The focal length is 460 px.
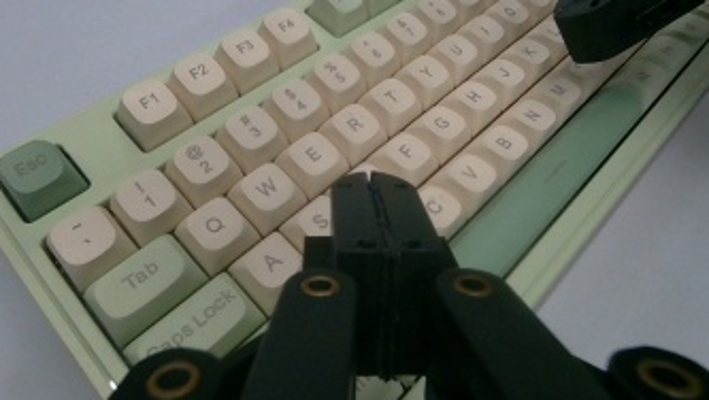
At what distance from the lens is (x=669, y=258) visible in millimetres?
178

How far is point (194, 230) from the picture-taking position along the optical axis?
0.411 ft

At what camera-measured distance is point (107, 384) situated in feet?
0.358

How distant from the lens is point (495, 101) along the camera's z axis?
168mm

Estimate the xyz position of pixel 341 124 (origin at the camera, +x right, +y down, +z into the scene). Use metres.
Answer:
(-0.004, -0.025, 0.152)

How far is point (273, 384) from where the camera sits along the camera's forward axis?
5.2cm

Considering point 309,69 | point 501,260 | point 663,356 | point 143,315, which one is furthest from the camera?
point 309,69

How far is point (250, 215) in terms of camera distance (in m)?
0.133

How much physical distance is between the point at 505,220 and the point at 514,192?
11mm

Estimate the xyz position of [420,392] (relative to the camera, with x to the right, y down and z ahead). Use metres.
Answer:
(0.015, 0.045, 0.112)

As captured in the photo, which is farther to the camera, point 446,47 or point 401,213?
point 446,47

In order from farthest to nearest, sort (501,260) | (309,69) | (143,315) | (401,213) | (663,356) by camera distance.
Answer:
(309,69)
(501,260)
(143,315)
(401,213)
(663,356)

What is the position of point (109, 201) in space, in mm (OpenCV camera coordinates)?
(-72, 0, 131)

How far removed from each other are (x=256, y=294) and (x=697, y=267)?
0.526ft

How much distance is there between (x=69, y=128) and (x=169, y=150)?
1.29 inches

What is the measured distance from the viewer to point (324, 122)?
156 mm

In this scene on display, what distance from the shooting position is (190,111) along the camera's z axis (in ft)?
0.485

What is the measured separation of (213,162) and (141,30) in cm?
11.8

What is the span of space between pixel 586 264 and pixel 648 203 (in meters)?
0.044

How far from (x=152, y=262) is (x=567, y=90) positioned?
0.156 m

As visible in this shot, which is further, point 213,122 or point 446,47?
point 446,47

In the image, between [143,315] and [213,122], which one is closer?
[143,315]

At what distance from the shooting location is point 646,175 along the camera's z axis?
19.8 centimetres
